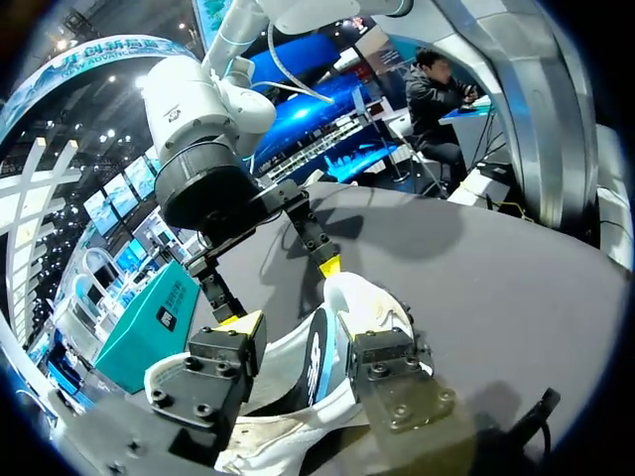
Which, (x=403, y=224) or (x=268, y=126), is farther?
(x=403, y=224)

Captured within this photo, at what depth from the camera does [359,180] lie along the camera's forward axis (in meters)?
2.705

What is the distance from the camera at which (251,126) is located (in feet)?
0.877

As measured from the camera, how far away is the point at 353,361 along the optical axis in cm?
7.4

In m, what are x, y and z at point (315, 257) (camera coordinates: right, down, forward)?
(0.004, 0.017, 0.175)

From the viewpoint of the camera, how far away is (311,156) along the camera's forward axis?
2.326 metres

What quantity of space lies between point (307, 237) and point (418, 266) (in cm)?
15.9

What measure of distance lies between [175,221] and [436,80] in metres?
1.359

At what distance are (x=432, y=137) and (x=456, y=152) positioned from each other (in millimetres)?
256

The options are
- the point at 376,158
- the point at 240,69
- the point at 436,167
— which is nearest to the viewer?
the point at 240,69

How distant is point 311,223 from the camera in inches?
7.11

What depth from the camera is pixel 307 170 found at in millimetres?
2317

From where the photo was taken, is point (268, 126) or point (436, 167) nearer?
point (268, 126)

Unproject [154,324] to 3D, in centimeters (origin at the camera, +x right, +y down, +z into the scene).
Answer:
(-34.1, 19.2, 33.6)

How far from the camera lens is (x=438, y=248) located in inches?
9.60

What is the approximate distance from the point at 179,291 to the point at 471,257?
2.213ft

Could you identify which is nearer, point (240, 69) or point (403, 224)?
point (403, 224)

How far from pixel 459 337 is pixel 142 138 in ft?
20.670

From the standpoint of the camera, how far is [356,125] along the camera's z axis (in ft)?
7.607

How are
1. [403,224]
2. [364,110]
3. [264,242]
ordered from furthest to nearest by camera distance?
[364,110] → [264,242] → [403,224]

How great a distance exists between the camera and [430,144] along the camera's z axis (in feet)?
3.742

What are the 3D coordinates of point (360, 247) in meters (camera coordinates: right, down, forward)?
(0.086, 0.017, 0.352)

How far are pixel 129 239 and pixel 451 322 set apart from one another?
6.840 meters
